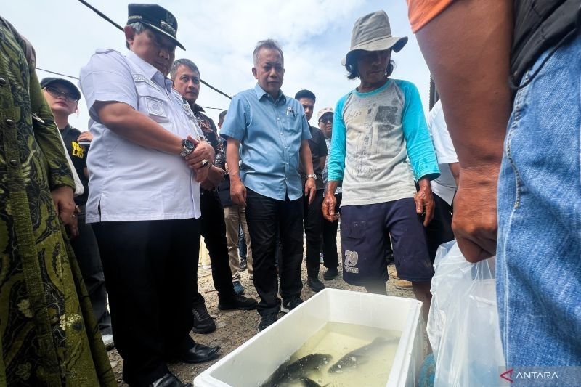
1. Is the clear plastic bag at column 465, row 320 located more distant from the camera compared to the black leather shoe at column 199, row 353?
A: No B: Yes
A
2. Which is closer: the beige bucket hat at column 373, row 35, the dark trousers at column 149, row 290?
A: the beige bucket hat B: the dark trousers
B
3. What's the straight distance from the clear plastic bag at column 465, row 320 over to the dark trousers at column 149, row 290?
A: 1.7 ft B: 17.3 ft C: 8.0 ft D: 3.7 ft
D
4. Checking: how far is the spot at column 71, row 306 from my camera right now?
A: 5.1 ft B: 3.0 ft
B
5. The spot at column 112, row 91 and the spot at column 407, row 168: which is further from the camera?
A: the spot at column 407, row 168 B: the spot at column 112, row 91
A
6. please estimate depth for the man wearing bucket hat at column 382, row 165
A: 5.5 ft B: 10.9 ft C: 21.3 ft D: 41.9 ft
A
7. Are the camera and the spot at column 258, row 238 separated by more than 10 ft?
A: No B: Yes
A
